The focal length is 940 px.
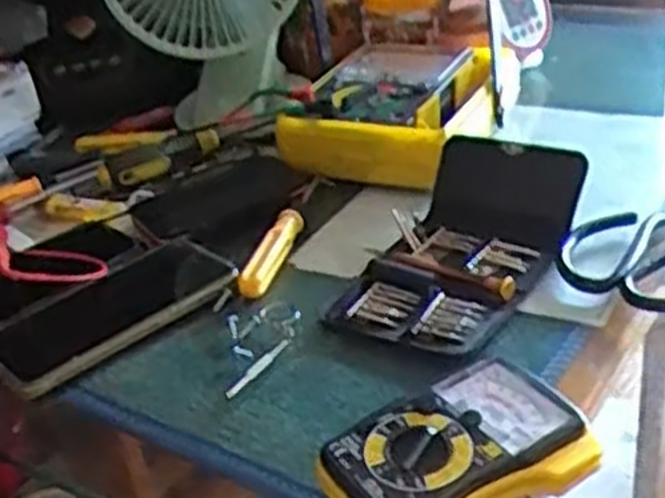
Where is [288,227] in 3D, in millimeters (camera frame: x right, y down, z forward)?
(-30, -15, 641)

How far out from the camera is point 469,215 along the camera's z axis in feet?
2.21

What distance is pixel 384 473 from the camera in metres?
0.42

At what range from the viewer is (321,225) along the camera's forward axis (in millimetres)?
679

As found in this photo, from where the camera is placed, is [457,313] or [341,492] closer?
[341,492]

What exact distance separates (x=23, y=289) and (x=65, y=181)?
8.18 inches

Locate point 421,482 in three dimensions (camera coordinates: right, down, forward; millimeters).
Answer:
(39, 101, 408)

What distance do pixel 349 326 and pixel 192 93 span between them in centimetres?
34.6

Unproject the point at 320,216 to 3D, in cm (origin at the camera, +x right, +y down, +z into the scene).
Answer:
(-0.9, -2.4, 68.5)

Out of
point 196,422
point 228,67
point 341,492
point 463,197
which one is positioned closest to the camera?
point 341,492

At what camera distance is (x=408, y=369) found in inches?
20.45

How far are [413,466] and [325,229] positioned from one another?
284 mm

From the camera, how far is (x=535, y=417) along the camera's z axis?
44.1cm

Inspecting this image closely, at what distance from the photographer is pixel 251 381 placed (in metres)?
0.53

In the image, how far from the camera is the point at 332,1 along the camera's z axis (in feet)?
2.85

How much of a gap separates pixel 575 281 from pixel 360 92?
25.5 centimetres

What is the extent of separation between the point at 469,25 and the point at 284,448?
485 mm

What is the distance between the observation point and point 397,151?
2.386 feet

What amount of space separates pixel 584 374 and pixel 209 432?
20.6 centimetres

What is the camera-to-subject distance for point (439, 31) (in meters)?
0.83

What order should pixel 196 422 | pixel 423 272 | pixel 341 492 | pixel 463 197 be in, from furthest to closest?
pixel 463 197 → pixel 423 272 → pixel 196 422 → pixel 341 492

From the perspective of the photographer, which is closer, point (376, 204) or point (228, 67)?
point (376, 204)

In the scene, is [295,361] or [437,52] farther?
[437,52]
